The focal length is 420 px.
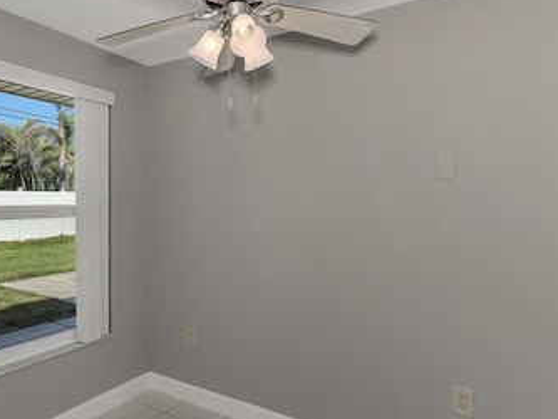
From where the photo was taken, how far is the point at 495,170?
83.2 inches

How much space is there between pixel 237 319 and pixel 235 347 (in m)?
0.18

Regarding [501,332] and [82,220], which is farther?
[82,220]

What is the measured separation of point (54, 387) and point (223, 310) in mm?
1102

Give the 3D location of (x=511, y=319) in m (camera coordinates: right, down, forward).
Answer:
(0.97, 0.48, 2.10)

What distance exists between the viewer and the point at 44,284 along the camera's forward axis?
2365mm

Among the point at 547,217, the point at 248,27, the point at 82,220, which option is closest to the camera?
the point at 248,27

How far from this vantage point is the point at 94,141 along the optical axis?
252 centimetres

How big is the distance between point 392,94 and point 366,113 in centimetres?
15

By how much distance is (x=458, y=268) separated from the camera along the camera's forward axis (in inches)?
85.6

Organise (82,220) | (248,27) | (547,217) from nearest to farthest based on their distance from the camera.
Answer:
1. (248,27)
2. (547,217)
3. (82,220)

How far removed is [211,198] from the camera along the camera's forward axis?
272 centimetres

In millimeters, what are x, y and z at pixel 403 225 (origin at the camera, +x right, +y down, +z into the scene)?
(575, 79, 2265)

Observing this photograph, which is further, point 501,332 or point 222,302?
point 222,302

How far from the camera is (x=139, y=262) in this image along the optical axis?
2876 mm

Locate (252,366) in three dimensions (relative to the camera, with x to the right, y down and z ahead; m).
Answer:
(-0.19, 0.96, 2.62)

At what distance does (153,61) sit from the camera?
282 cm

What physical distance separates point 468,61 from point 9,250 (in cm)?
251

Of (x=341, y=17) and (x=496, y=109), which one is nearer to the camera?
(x=341, y=17)

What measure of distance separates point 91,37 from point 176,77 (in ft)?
2.08

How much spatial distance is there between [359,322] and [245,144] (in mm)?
1194

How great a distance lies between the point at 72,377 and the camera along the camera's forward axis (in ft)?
7.71

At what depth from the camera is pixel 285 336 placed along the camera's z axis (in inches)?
99.4
